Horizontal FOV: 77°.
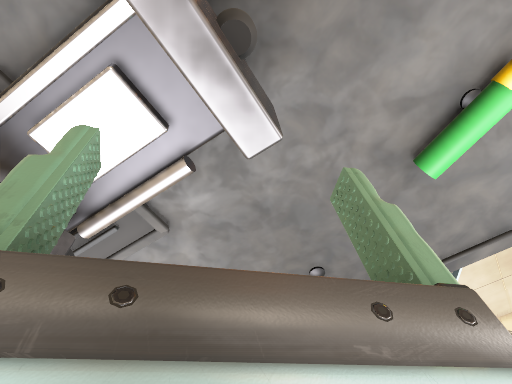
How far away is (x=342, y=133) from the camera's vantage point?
0.308m

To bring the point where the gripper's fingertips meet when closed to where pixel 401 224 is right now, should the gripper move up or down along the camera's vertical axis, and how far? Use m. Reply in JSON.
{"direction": "down", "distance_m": 0.024}

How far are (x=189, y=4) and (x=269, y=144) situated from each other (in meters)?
0.085

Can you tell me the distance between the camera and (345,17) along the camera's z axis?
253 millimetres

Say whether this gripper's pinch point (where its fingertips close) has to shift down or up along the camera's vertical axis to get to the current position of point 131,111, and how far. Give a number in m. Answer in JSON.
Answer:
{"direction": "up", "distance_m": 0.048}

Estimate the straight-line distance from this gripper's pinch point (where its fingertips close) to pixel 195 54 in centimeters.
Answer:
6.5

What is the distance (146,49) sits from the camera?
229mm

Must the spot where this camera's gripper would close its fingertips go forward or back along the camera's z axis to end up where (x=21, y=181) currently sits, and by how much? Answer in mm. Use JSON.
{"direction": "back", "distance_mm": 57}

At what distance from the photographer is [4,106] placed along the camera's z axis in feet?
0.785

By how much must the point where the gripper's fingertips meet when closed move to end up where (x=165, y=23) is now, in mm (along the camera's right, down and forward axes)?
(-31, -71, 8)

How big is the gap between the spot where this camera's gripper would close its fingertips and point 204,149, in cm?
16.3

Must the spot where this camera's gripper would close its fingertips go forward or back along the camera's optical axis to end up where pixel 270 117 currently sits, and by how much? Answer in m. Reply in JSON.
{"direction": "forward", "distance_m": 0.040}

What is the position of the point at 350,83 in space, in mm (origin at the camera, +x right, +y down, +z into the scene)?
(83, -95, 282)

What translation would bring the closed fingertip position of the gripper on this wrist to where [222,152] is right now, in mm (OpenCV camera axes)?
(-19, -26, 159)

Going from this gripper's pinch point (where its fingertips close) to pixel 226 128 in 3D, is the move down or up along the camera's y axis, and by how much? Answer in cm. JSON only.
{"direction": "up", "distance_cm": 2.6}

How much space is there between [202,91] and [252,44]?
0.158 feet

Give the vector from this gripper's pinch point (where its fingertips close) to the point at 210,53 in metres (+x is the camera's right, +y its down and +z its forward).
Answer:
(-0.010, -0.060, 0.017)

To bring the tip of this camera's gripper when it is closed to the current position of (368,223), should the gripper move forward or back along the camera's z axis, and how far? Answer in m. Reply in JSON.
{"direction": "back", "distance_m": 0.023}

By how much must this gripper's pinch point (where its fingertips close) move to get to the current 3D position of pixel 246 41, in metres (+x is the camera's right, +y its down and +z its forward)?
(0.008, -0.079, 0.043)

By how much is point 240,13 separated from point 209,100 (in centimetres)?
5.7
